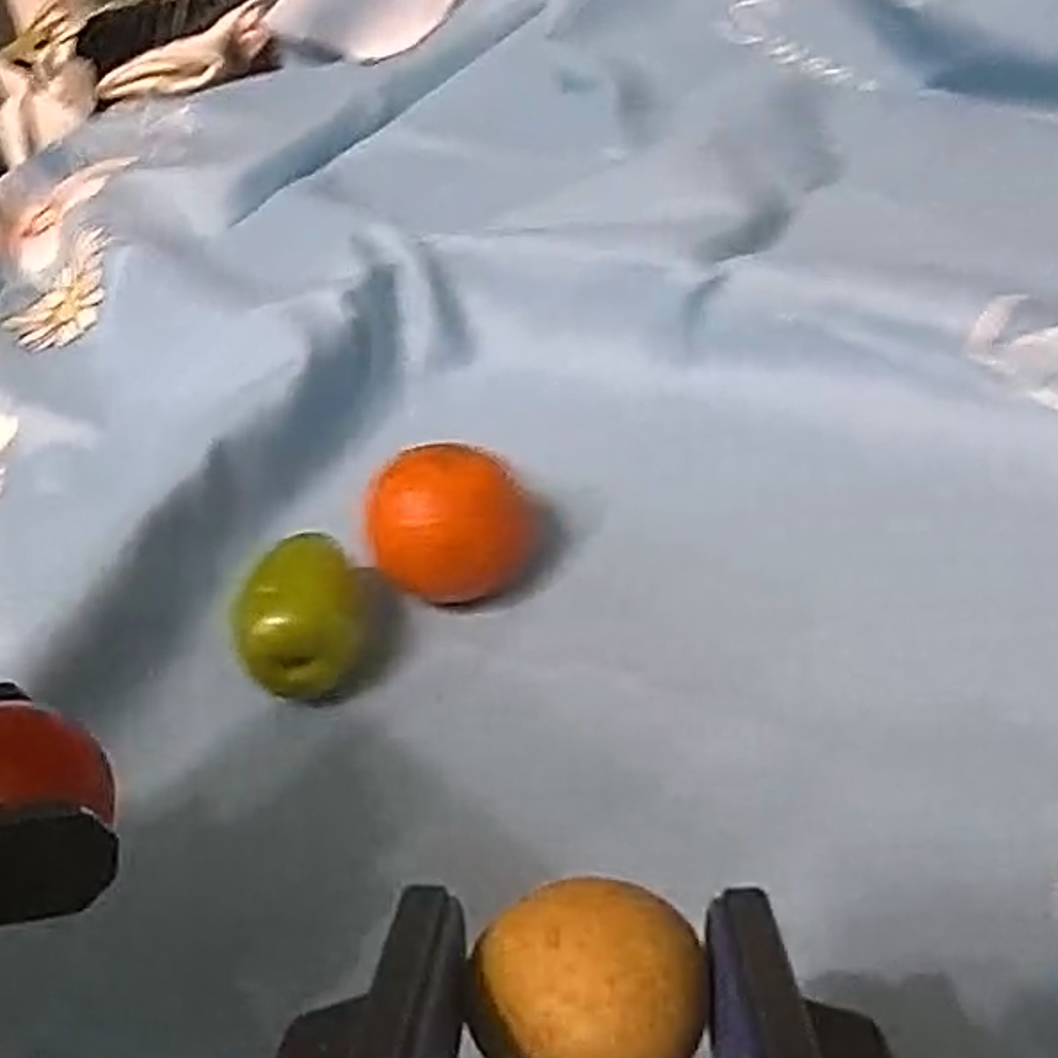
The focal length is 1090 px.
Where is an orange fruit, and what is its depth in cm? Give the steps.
Pixel: (445, 518)
Edges: (369, 539), (530, 507)
Size in pixels = sqrt((530 - 369)^2 + (539 - 507)^2) = 164 px
Real size: about 4.0 cm
Depth = focal length * real size / size in pixels = 1090 * 4.0 / 164 = 26.6 cm
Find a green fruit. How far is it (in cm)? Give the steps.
Pixel: (297, 614)
Edges: (298, 536), (298, 699)
Size in pixels = 699 - 536 = 163 px
Real size: about 4.0 cm
Depth = focal length * real size / size in pixels = 1090 * 4.0 / 163 = 26.7 cm
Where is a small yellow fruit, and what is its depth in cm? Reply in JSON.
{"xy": [593, 975], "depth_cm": 10.5}
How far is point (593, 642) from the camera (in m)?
0.266
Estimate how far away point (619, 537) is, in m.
0.290
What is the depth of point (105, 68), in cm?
61.6
